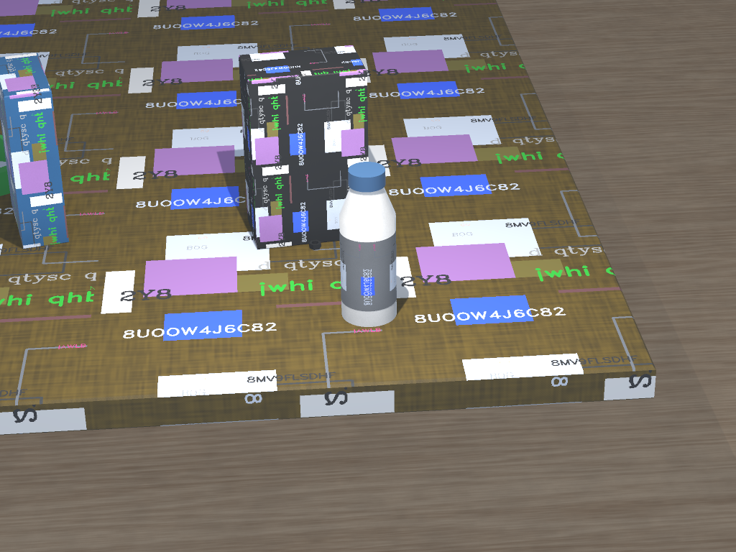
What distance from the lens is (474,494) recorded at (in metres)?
2.62

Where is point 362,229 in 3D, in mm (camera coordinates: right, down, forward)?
(-4, -37, 1339)

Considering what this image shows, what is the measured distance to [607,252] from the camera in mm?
3316

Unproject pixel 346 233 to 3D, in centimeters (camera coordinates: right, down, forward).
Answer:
(-1.8, -3.5, 134.9)

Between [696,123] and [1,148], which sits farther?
[696,123]

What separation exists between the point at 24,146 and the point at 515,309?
0.45 meters

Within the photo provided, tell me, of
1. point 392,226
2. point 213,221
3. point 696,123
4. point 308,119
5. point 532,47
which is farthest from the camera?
point 532,47

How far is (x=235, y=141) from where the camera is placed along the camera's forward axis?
5.627 ft

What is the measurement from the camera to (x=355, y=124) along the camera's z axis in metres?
1.47

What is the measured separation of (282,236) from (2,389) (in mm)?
313

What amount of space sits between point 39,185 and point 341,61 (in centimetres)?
29.1

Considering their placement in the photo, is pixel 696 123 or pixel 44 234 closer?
pixel 44 234

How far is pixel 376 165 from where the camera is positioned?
52.92 inches

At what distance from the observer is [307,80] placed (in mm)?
1437

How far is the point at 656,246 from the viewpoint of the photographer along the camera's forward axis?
3334 millimetres

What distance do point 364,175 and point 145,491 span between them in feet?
4.66

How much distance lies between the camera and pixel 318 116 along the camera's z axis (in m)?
1.46
